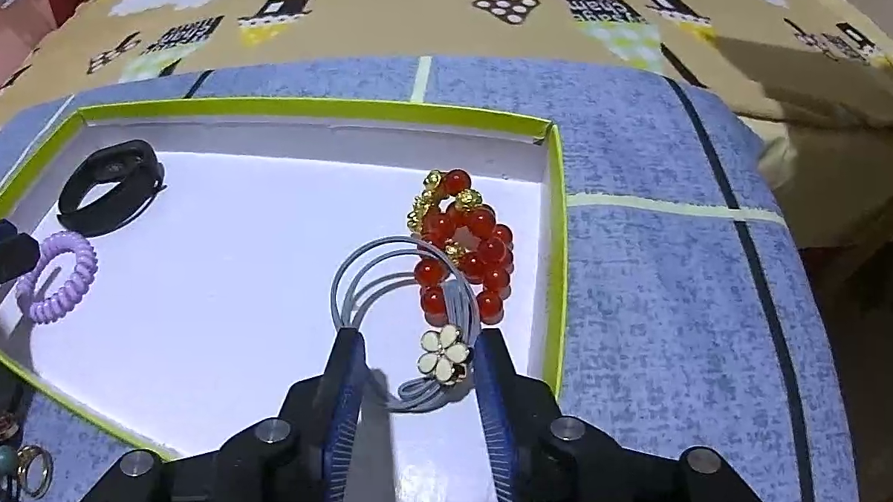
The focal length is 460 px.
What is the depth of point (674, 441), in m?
0.115
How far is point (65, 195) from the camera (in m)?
0.194
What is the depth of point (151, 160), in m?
0.201
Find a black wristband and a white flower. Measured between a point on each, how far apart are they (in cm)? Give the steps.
Black wristband: at (128, 164), depth ≈ 21.0 cm
White flower: at (441, 362), depth ≈ 12.6 cm
Gap in the image plane ≈ 17.8 cm
Depth gap = 21.0 − 12.6 = 8.4 cm
Straight-line distance = √(gap in the image plane² + depth gap²) = √(17.8² + 8.4²) = 19.7 cm
